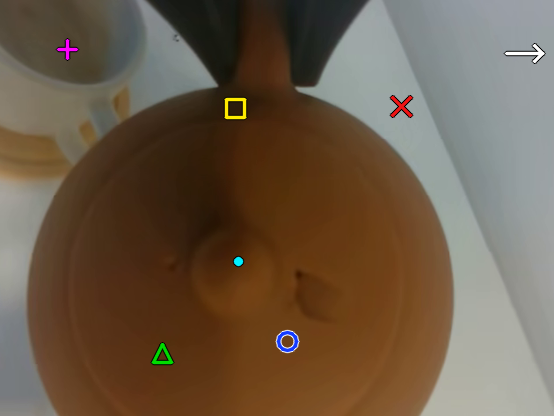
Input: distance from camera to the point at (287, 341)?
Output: approximately 3.3 inches
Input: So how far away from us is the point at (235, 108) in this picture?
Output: approximately 3.7 inches
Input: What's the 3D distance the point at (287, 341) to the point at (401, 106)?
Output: approximately 13.2 inches
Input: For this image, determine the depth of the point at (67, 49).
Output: approximately 8.4 inches
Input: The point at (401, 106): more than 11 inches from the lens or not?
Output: yes
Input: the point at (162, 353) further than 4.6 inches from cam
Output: no
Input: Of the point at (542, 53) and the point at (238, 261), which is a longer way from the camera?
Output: the point at (542, 53)
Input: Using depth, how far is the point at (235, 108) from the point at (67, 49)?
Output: approximately 5.8 inches
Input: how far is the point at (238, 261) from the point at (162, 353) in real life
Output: approximately 0.7 inches
